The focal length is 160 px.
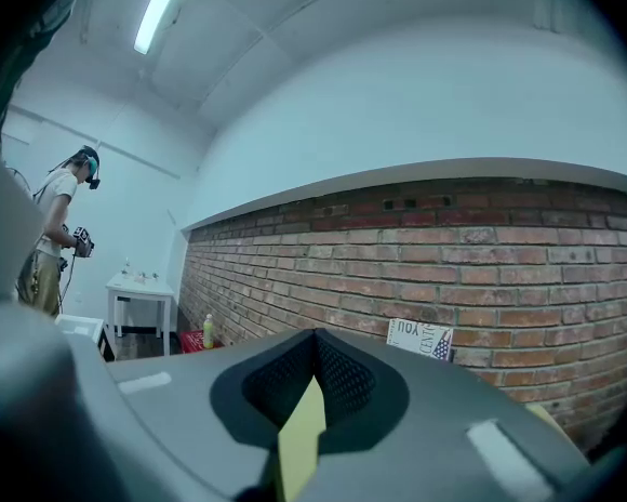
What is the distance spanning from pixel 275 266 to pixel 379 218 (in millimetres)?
512

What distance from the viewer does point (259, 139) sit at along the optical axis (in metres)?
0.935

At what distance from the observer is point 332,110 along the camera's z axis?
23.60 inches

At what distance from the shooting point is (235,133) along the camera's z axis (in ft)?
4.398

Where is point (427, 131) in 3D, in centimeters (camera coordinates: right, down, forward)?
(33.0, -34.9, 35.4)

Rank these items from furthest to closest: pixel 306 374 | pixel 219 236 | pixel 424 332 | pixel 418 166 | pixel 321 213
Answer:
1. pixel 219 236
2. pixel 321 213
3. pixel 418 166
4. pixel 424 332
5. pixel 306 374

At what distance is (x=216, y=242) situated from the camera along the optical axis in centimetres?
123.6

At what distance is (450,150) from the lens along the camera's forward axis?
31.3 centimetres

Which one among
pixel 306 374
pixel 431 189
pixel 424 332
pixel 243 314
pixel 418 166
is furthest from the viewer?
pixel 243 314

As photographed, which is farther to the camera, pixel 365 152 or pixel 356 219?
pixel 356 219

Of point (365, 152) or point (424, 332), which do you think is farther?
point (365, 152)

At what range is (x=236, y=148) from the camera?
3.804ft

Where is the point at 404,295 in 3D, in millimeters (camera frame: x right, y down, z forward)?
(269, 133, 437)

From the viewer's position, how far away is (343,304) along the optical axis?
21.30 inches

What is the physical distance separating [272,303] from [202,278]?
0.962 m

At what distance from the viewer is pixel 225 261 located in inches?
42.34

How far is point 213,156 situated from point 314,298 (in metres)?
1.993

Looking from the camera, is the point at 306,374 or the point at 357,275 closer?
the point at 306,374

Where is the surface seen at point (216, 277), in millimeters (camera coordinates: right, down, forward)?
(-720, 196, 1111)

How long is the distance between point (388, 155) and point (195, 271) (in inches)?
71.05

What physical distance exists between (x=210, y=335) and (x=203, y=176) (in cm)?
167.9

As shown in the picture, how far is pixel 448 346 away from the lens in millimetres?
275

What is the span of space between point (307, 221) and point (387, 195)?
1.137 feet
